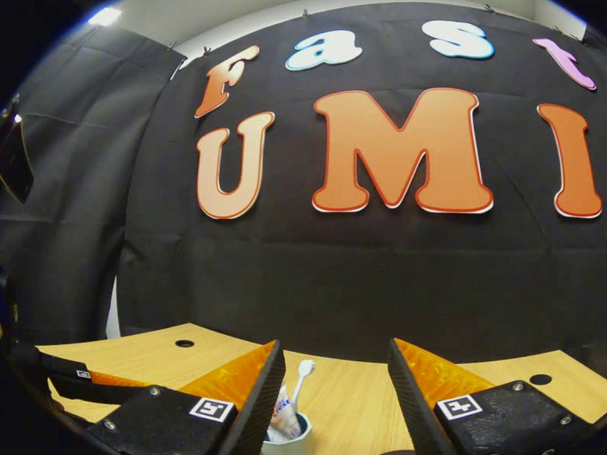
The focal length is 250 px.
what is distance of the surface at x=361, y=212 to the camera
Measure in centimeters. Approx. 46.1 centimeters.
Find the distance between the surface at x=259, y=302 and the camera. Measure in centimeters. Approx. 57.3 centimeters.
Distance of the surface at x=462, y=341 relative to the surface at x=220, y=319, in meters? Approx. 0.622 meters.
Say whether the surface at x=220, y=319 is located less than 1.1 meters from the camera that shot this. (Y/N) Y.
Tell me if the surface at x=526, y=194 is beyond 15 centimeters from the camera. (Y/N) Y.
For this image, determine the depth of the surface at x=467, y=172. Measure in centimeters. Approx. 36.1 centimeters.
